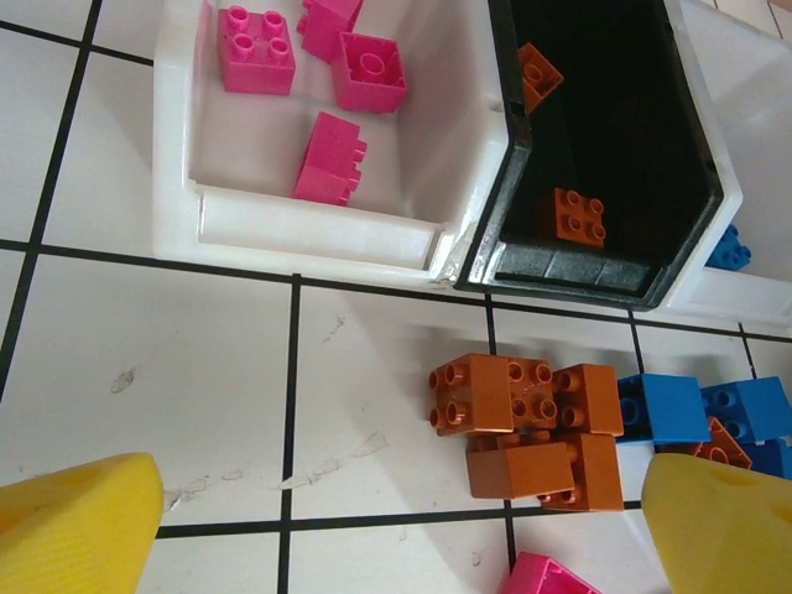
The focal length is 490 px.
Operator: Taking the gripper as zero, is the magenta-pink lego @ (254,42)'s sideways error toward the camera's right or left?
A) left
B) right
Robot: A)
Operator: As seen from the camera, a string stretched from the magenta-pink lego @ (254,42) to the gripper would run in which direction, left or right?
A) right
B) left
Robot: A)
